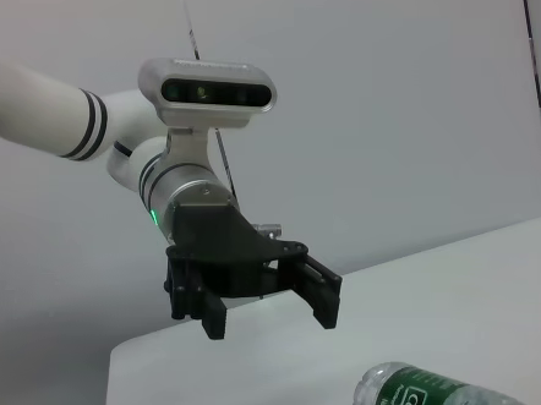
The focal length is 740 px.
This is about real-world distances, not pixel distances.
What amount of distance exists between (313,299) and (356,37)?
0.477 meters

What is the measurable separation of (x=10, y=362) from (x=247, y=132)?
1.277ft

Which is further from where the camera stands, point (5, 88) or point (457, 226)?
point (457, 226)

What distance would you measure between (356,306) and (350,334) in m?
0.076

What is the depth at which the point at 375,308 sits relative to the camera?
2.570 feet

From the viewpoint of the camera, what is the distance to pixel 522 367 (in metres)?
0.582

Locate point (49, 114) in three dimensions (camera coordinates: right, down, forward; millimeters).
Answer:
(-158, -63, 547)

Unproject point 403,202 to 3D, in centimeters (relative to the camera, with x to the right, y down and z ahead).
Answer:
(16.9, 0.0, 93.5)

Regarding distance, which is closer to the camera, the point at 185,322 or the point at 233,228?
the point at 233,228

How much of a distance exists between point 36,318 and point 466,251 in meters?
0.520

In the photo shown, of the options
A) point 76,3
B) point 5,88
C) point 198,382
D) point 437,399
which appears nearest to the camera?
point 437,399

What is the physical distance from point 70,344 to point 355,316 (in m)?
0.351

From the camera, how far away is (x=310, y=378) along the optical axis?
25.90 inches

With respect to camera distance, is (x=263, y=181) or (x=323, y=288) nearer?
(x=323, y=288)

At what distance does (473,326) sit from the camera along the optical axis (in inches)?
26.81

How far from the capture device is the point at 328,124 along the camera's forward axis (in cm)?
90.4

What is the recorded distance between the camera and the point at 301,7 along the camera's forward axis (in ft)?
2.872

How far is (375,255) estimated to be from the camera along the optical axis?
3.099ft

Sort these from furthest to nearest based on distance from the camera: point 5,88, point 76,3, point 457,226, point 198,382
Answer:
point 457,226 > point 76,3 > point 198,382 > point 5,88

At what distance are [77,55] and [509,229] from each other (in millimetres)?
564

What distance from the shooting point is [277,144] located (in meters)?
0.902

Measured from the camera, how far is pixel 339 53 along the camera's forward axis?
0.889m

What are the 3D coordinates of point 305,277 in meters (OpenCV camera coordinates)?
(0.024, 0.051, 0.500)
